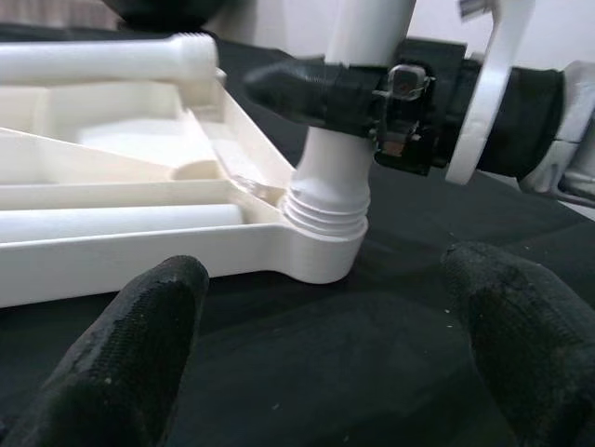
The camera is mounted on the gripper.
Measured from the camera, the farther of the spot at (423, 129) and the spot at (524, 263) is the spot at (423, 129).
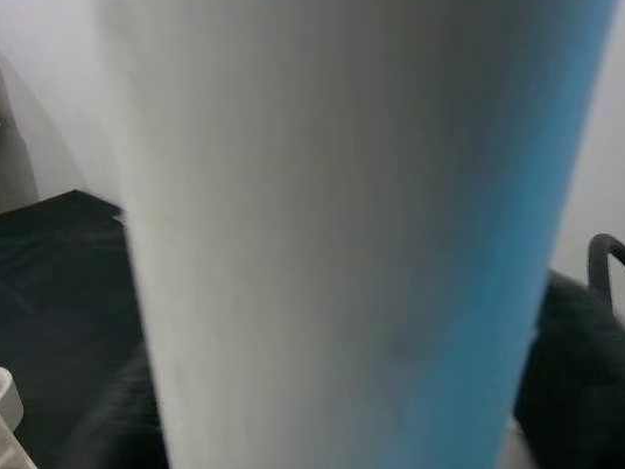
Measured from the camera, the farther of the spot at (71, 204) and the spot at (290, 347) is the spot at (71, 204).
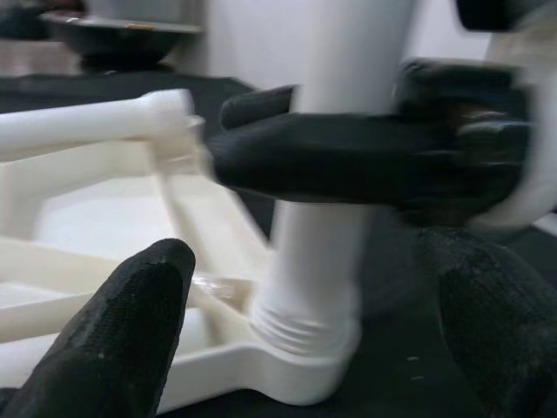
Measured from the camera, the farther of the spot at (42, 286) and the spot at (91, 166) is the spot at (91, 166).
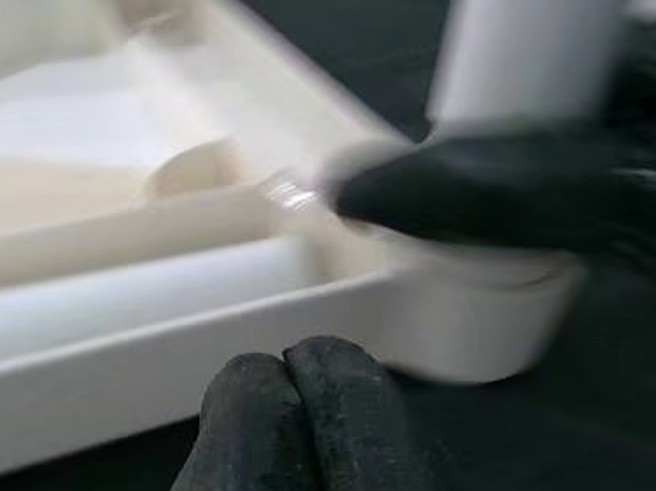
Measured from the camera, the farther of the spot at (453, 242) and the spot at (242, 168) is the spot at (242, 168).
